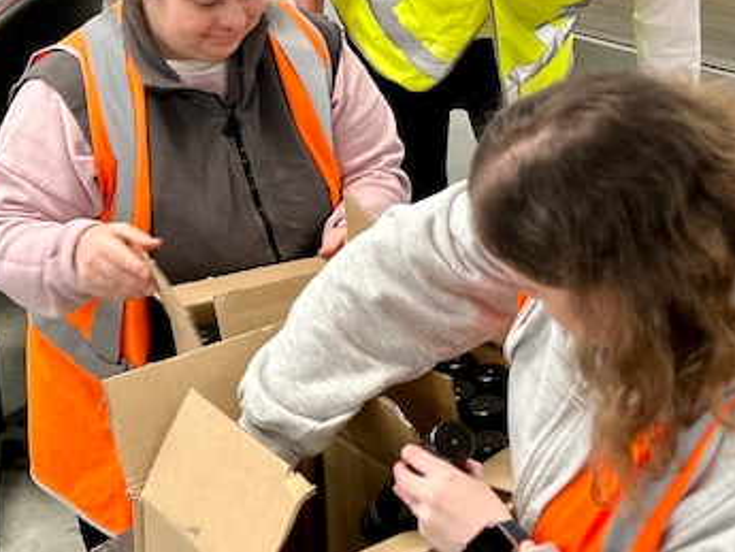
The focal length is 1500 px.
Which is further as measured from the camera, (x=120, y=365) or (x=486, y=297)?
(x=120, y=365)

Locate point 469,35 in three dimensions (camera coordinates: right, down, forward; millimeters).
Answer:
(186, -437, 2696)

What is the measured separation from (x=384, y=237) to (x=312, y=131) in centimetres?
64

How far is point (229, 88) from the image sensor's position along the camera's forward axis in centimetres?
209

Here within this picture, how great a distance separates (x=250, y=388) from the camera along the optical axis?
166 centimetres

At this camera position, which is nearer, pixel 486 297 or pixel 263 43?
pixel 486 297

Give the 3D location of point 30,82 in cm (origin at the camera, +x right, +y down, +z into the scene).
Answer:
(-46, -26, 205)

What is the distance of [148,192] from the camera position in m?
2.05

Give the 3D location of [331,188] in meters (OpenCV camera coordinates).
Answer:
(-0.05, -0.13, 2.17)

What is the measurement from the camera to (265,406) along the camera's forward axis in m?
1.63

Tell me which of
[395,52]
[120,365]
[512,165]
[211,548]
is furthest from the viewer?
[395,52]

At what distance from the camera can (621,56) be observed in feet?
10.1

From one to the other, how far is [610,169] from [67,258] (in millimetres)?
985

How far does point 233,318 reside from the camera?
1841 mm

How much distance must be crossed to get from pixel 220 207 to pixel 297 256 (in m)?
0.14

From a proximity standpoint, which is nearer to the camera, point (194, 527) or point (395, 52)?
point (194, 527)

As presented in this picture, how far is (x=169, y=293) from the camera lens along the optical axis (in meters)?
1.86

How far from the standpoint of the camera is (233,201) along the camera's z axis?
6.90 ft

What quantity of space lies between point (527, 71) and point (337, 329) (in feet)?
4.15

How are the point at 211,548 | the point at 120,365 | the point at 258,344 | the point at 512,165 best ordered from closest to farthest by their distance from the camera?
1. the point at 512,165
2. the point at 211,548
3. the point at 258,344
4. the point at 120,365

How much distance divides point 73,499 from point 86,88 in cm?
62

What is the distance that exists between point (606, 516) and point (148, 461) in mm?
540

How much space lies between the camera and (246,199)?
2111mm
